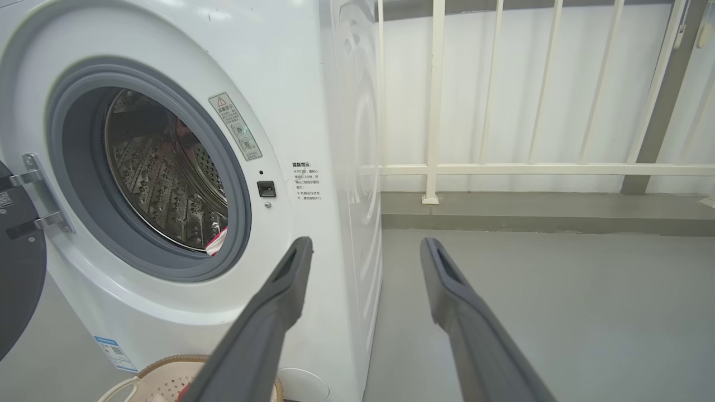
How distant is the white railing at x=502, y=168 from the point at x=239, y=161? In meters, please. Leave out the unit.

1.146

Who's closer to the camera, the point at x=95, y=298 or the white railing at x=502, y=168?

point at x=95, y=298

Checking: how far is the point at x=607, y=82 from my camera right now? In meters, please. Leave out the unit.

1.044

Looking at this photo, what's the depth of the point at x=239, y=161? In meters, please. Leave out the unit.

0.351

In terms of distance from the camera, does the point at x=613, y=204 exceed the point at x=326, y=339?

yes

